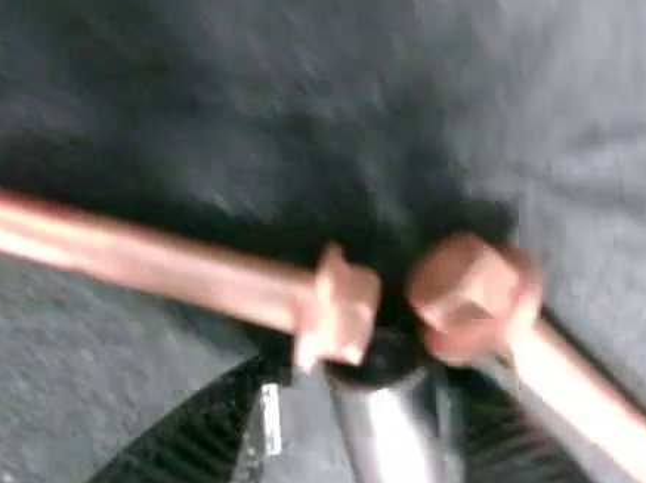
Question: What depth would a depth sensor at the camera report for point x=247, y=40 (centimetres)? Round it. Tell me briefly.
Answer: 10cm from the camera.

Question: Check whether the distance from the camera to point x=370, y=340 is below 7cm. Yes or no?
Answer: No.

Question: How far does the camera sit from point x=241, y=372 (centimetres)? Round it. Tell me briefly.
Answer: Roughly 12cm from the viewpoint.

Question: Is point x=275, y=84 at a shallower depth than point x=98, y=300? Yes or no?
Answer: Yes.

